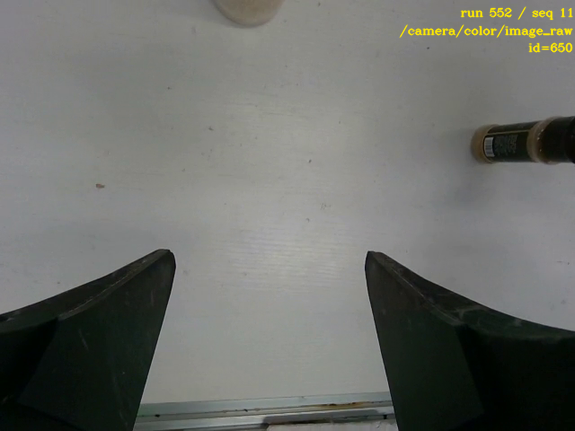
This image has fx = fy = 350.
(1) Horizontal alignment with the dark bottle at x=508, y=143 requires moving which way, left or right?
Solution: right
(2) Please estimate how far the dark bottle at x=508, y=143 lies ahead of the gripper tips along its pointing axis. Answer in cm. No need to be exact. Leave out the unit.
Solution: 18
